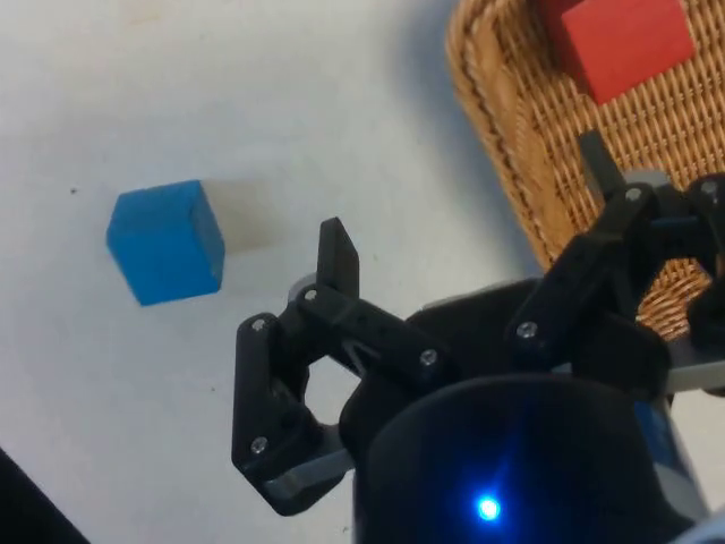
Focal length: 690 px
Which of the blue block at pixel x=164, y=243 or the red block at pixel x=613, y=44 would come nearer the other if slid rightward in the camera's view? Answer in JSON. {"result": "the blue block"}
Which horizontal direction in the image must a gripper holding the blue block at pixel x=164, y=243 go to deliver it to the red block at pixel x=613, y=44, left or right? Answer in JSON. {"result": "right"}
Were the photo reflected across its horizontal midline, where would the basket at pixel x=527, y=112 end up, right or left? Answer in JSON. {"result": "right"}
